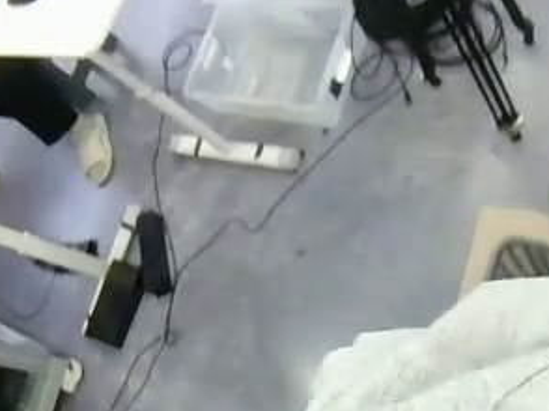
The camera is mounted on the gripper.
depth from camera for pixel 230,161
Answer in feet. 7.1
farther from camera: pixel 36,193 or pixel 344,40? pixel 36,193
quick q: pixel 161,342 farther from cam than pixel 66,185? Nope
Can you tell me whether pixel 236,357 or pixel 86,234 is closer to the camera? pixel 236,357
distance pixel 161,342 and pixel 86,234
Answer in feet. 1.9
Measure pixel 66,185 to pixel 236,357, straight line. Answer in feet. 3.6
